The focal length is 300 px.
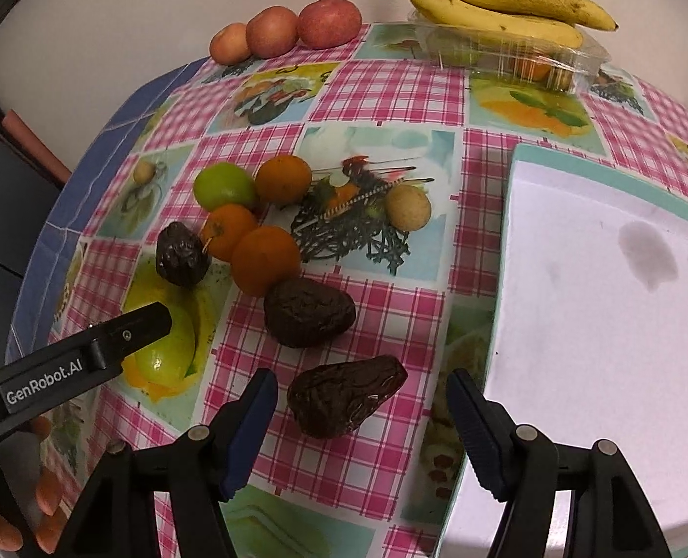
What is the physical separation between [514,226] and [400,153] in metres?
0.090

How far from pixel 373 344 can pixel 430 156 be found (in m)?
0.127

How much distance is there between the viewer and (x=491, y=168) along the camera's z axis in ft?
0.554

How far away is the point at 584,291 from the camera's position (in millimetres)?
125

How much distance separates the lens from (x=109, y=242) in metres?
0.245

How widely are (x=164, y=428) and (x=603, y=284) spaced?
284mm

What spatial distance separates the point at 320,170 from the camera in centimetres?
20.2

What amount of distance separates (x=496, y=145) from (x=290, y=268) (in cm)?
15.7

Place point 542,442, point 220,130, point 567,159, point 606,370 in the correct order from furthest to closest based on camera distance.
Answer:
point 220,130
point 567,159
point 606,370
point 542,442

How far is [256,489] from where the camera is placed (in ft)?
0.430

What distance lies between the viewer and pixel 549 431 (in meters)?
0.107

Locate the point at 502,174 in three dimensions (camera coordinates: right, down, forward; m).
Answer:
(0.100, -0.069, 0.166)

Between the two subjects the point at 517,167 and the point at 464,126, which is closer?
the point at 517,167

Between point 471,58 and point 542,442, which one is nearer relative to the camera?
point 542,442

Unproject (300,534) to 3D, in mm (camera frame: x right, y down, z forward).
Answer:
(-25, 135, 117)

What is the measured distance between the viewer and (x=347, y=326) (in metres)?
0.146

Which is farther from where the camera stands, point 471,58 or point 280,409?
point 471,58

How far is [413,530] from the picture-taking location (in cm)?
10.7

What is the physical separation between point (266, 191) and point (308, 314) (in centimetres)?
8.9

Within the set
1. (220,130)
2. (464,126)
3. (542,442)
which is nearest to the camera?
(542,442)

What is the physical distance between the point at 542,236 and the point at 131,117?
0.623 m

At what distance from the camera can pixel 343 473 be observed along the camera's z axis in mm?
127

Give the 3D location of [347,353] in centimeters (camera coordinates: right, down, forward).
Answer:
(0.2, 3.8, 15.0)
